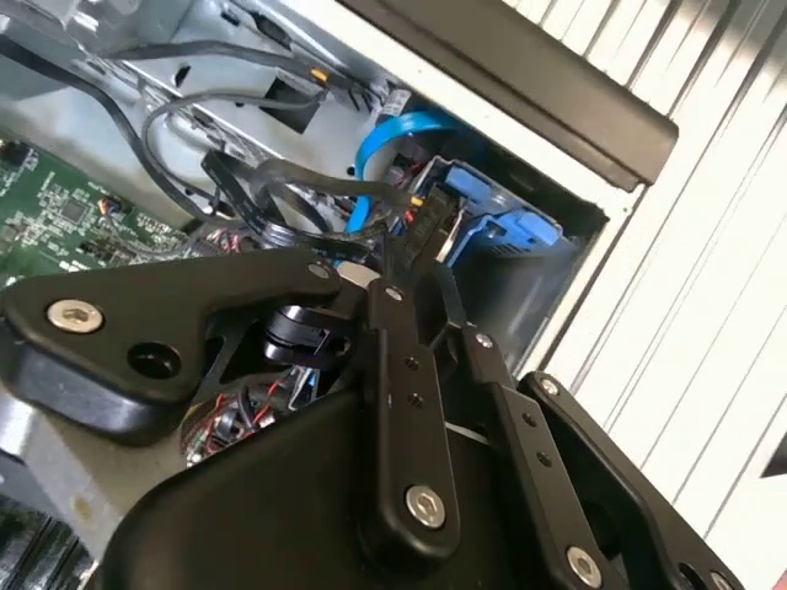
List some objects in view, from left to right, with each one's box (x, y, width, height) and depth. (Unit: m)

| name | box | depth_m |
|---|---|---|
| green circuit board | [0, 140, 184, 148] | 0.307 |
| black cable | [102, 211, 100, 48] | 0.307 |
| black cable | [103, 41, 224, 44] | 0.224 |
| black cable | [237, 387, 21, 44] | 0.260 |

